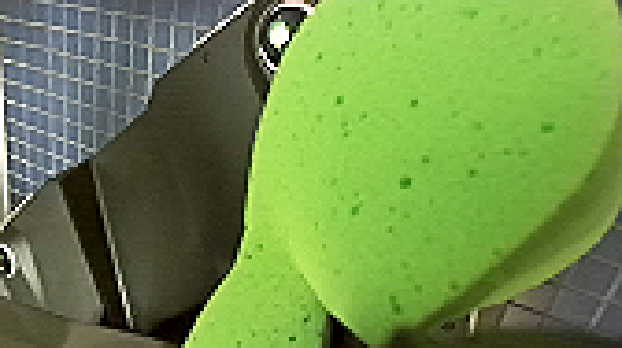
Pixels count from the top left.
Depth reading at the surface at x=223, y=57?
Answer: Around 27.1 centimetres.
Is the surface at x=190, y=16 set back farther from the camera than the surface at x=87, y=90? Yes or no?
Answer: No.
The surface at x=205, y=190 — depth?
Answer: The depth is 29.9 centimetres.
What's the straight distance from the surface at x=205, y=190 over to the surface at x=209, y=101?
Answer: Best guess: 8.1 centimetres.
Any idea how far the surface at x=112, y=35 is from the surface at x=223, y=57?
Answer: 56.7 centimetres or so.
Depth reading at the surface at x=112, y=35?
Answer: 68.2 centimetres, roughly.
